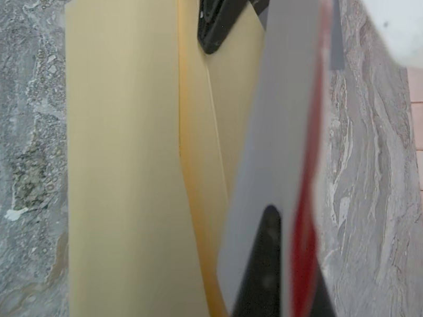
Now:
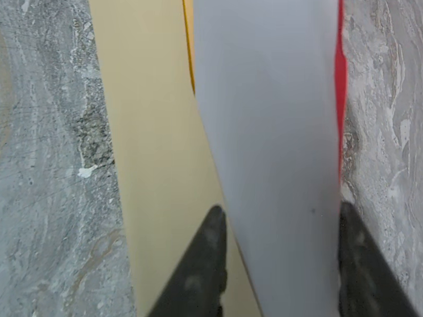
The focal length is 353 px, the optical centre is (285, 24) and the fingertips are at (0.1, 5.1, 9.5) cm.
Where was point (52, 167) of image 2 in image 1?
out of view
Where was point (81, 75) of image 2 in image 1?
[33, 108]
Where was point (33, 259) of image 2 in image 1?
out of view
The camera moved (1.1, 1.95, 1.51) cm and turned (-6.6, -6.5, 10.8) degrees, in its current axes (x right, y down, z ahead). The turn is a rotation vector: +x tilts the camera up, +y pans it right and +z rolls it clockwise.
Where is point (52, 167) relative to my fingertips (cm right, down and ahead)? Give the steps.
In image 1: out of view, so can't triangulate
Depth ≈ 22.6 cm
Right of the camera ≈ -14.9 cm
Down from the camera ≈ 8.6 cm
Offset = (right, down, depth) - fingertips = (-14.9, 8.6, 22.6) - (0.1, 5.1, 9.5) = (-15.0, 3.5, 13.1) cm
If I closed now, would that point be between the fingertips? no
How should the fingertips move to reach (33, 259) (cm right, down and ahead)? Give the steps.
In image 1: out of view, so can't triangulate
Depth ≈ 21.2 cm
Right of the camera ≈ -15.2 cm
Down from the camera ≈ 13.2 cm
Offset = (right, down, depth) - fingertips = (-15.2, 13.2, 21.2) - (0.1, 5.1, 9.5) = (-15.3, 8.1, 11.7) cm
If I closed now, would that point be between the fingertips? no
